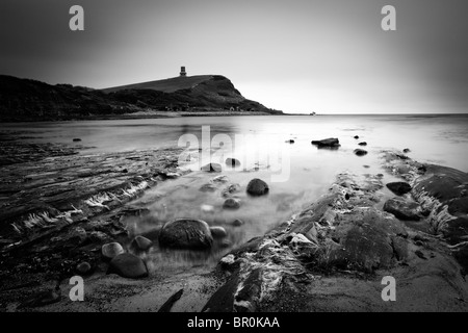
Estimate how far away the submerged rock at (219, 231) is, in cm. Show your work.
Opposite edges: (210, 232), (226, 232)
Real size ≈ 28.4 cm
Size in the image = 226 - 210 = 16 px
Focal length ≈ 220 px
Distance from the camera = focal length × real size / size in the image = 220 × 28.4 / 16 = 390.5 cm
